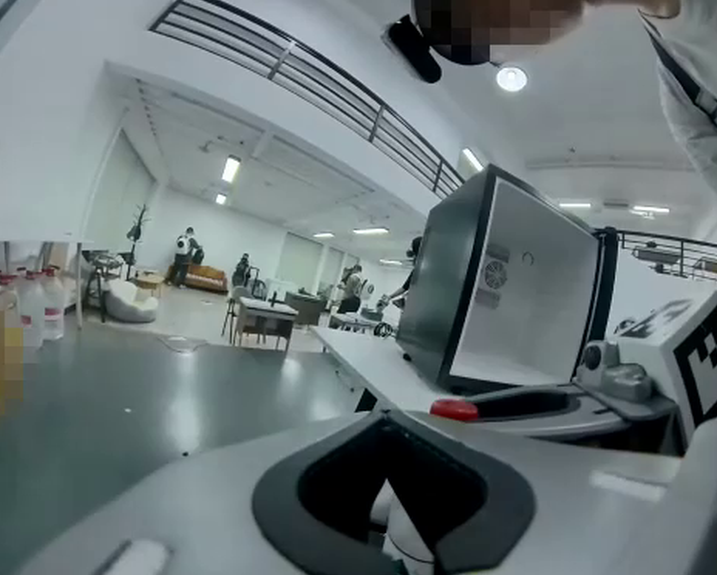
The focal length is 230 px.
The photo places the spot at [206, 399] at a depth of 1362 mm.
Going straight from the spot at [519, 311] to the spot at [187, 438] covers 1618 mm.
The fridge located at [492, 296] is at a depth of 641 mm.
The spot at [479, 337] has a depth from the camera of 636 mm.
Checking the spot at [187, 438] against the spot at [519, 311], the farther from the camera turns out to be the spot at [187, 438].
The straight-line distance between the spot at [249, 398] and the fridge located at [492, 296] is 1717 mm.
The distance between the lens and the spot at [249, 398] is 1559 mm.
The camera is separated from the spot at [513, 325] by 636 mm.
